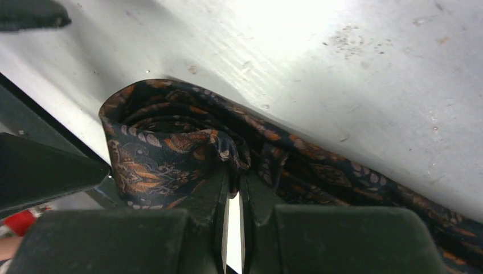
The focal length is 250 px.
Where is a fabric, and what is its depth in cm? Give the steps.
Position in the image: (210, 133)
Opposite edges: (105, 134), (431, 201)
Size in pixels = √((431 - 105)² + (201 - 134)²) = 333 px
Actual size ≈ 14.8 cm
Distance from the camera = focal length × actual size / size in pixels = 250 × 14.8 / 333 = 11.1 cm
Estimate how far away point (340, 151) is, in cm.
11.4
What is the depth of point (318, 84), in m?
0.101
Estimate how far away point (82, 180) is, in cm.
14.4
